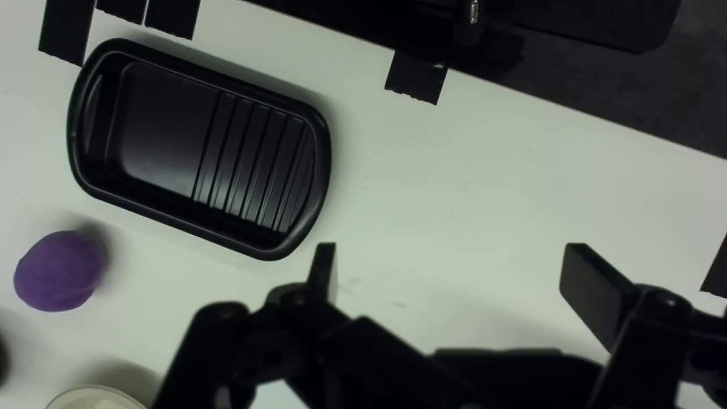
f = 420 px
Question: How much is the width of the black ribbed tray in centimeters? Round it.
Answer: 15 cm

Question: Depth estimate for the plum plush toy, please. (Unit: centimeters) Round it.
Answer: 41 cm

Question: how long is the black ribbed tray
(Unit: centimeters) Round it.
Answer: 26 cm

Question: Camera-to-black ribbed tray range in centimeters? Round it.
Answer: 41 cm

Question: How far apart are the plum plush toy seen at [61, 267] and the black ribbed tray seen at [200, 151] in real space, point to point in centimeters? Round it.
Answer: 17 cm

